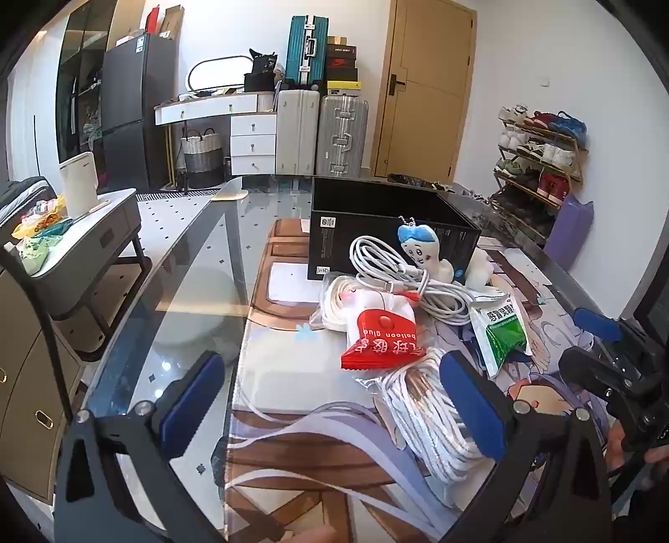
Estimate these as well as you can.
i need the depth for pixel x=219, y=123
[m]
approx. 1.816 meters
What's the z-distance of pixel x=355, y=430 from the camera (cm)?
approx. 13.9 centimeters
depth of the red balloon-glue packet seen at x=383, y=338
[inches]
approx. 6.2 inches
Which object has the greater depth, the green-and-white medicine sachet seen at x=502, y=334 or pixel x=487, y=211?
pixel x=487, y=211
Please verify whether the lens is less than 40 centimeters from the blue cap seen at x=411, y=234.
yes
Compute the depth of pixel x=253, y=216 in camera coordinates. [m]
approx. 0.383 meters
